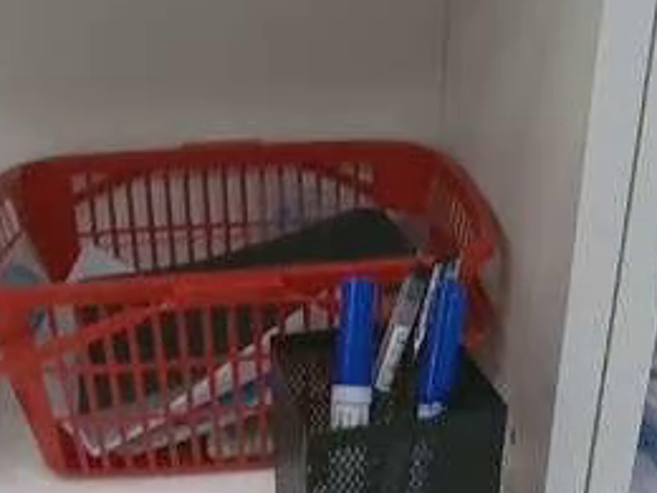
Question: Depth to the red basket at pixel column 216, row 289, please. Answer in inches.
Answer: about 16.3 in

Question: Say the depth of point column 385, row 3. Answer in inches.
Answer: about 22.3 in

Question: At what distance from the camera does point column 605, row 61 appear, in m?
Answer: about 0.340 m

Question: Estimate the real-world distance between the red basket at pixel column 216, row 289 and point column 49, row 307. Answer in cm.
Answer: about 7.3 cm

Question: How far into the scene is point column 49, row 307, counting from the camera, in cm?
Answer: about 42.1 cm

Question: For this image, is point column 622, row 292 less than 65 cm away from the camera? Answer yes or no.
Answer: yes

